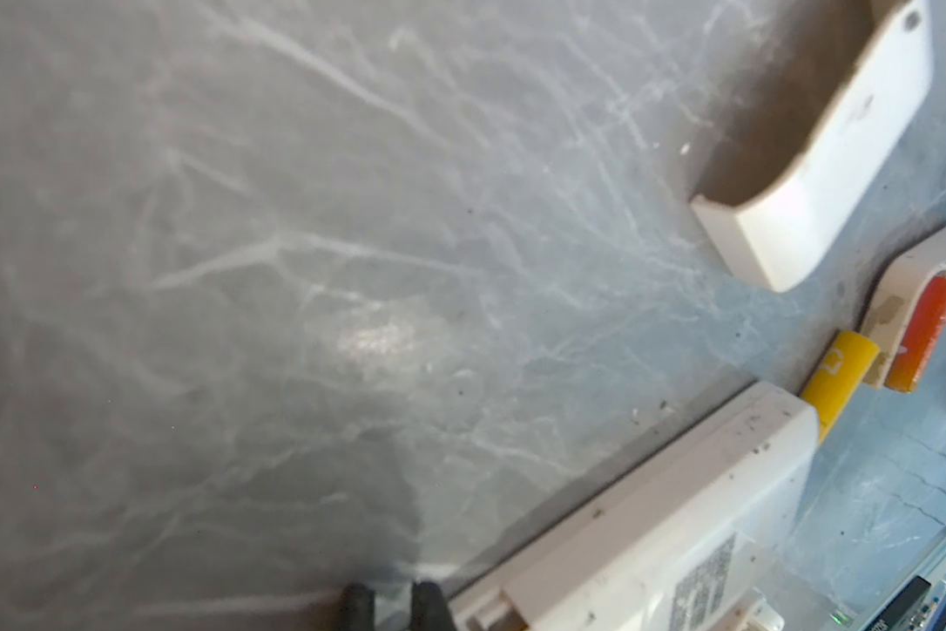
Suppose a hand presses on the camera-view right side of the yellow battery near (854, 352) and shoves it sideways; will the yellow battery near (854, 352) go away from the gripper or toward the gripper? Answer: toward the gripper
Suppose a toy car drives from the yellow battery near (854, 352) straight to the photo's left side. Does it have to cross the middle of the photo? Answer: yes
